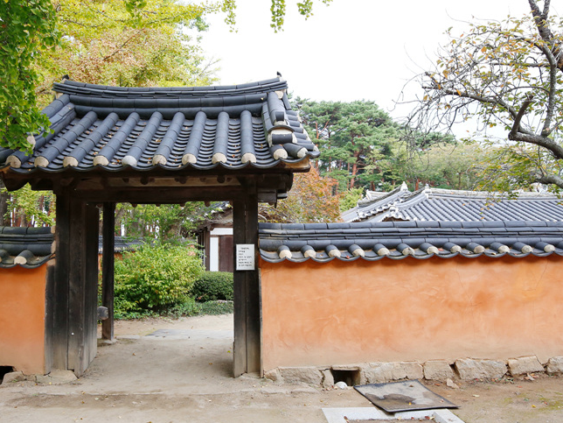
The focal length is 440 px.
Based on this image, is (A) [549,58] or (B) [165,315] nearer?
(A) [549,58]

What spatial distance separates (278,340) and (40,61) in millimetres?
5830

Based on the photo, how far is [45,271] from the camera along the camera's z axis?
514 centimetres

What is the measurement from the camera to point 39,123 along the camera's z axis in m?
4.82

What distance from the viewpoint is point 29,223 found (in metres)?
27.6

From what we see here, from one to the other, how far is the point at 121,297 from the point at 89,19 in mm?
6740

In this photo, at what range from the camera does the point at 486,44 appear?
688cm

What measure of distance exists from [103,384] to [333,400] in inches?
113

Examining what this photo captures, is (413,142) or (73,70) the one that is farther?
(73,70)

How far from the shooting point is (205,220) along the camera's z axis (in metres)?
19.4

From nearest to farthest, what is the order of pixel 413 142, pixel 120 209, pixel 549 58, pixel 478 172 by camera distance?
pixel 549 58, pixel 413 142, pixel 478 172, pixel 120 209

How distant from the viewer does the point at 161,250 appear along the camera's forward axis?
462 inches

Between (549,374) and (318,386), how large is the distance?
2950 mm

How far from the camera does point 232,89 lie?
22.0ft

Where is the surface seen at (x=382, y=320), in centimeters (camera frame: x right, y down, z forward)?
(124, 135, 555)

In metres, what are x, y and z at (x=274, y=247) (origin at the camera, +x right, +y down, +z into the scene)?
(-0.09, 0.45, 5.48)

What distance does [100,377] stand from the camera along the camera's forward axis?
5673mm

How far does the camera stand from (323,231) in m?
5.66

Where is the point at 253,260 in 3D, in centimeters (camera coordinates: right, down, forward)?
(-36, 62, 553)

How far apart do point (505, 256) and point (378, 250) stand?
1631 mm

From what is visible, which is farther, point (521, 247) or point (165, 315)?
point (165, 315)

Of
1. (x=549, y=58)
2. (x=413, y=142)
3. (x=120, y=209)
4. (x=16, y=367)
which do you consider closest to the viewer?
(x=16, y=367)

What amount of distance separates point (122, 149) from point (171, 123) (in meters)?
1.05
